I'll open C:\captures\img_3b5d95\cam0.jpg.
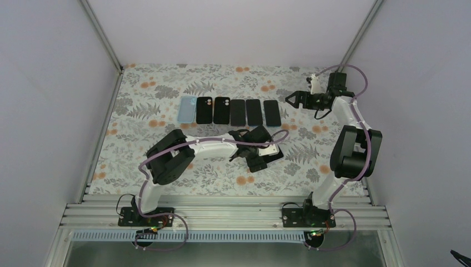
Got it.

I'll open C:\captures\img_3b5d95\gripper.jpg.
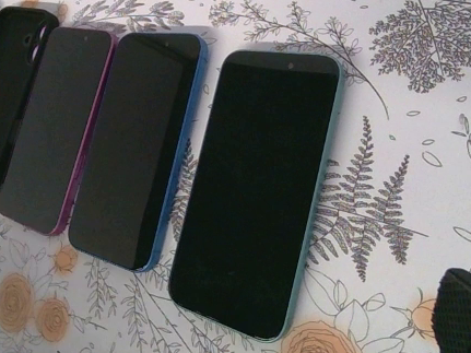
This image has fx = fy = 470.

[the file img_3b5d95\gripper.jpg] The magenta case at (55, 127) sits 33.4 centimetres from the camera.
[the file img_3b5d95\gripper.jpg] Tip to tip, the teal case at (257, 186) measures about 14.6 centimetres.
